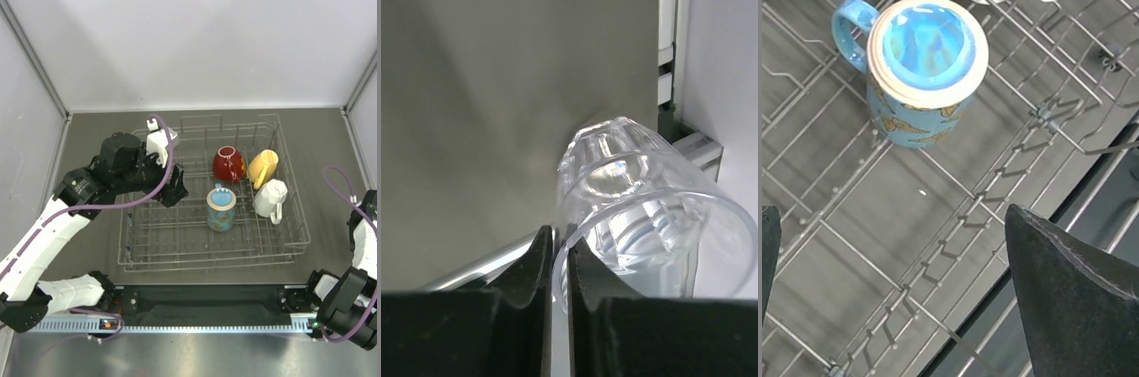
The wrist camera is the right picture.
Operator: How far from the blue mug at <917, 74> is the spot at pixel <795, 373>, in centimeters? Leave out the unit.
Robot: 29.8
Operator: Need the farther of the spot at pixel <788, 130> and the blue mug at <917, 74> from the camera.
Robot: spot at pixel <788, 130>
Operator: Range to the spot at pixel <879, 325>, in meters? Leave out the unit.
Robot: 0.430
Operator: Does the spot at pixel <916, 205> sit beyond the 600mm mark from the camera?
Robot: no
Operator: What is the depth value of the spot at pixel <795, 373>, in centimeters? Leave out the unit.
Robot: 41.0
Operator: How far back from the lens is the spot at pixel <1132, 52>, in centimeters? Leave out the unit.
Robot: 53.7
